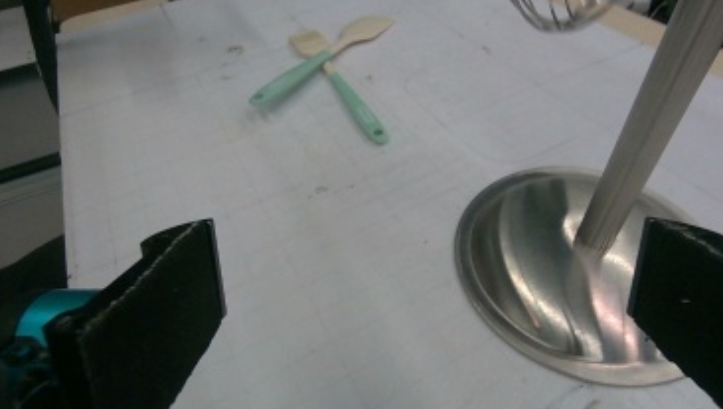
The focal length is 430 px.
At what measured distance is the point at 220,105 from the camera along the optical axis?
0.380 metres

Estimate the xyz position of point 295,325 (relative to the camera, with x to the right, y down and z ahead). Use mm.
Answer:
(-35, 64, 228)

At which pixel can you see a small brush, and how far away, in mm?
[307,46], 429 mm

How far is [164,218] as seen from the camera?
0.291 meters

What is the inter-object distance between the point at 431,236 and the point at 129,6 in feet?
1.714

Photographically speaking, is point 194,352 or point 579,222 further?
point 579,222

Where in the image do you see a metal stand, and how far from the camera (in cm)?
(542, 267), 23.2 cm

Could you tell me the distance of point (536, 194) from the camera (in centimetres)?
27.1

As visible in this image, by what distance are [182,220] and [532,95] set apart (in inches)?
11.25

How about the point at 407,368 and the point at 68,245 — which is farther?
the point at 68,245

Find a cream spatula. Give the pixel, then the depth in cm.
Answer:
(362,28), 45.8 cm

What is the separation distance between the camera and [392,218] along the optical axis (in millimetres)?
273

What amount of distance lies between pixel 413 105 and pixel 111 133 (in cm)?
25.2

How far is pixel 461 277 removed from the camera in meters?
0.237

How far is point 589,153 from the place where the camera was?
299 millimetres

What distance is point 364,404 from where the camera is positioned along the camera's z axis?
19.6cm

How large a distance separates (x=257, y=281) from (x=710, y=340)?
21.6 cm

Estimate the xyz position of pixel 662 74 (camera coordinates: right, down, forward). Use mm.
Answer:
(113, -49, 157)

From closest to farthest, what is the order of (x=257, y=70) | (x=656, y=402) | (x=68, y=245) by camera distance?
(x=656, y=402) → (x=68, y=245) → (x=257, y=70)

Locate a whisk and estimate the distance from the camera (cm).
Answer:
[554,4], 46.0 cm

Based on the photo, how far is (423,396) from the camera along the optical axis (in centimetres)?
19.6
